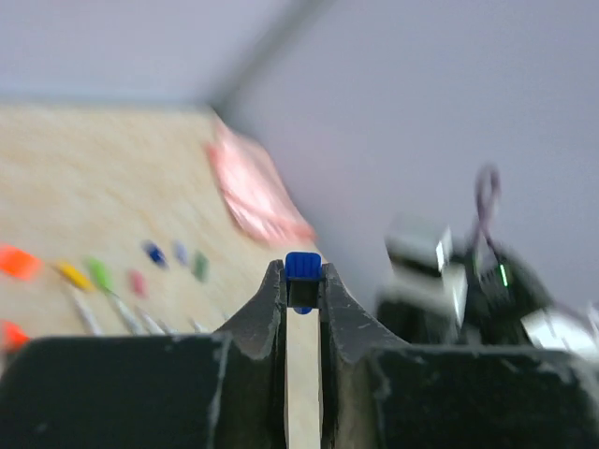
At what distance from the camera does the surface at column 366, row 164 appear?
Approximately 85.3 cm.

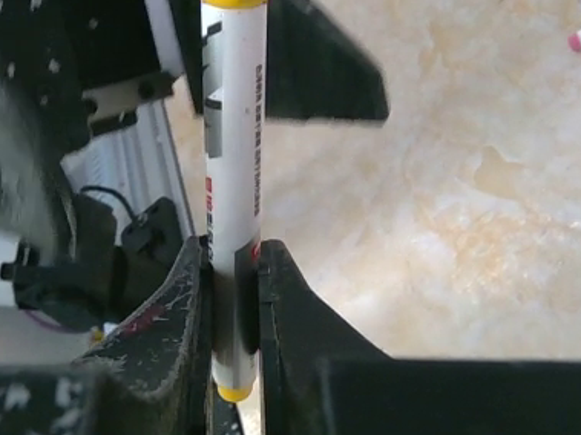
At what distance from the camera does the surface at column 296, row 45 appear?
Approximately 13.9 cm.

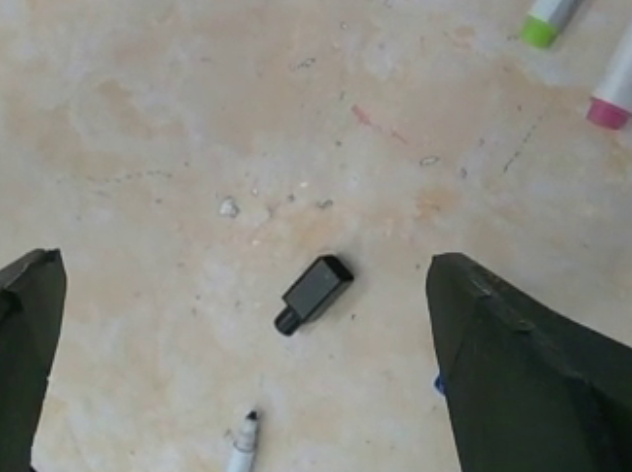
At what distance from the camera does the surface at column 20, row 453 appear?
Approximately 12.2 cm.

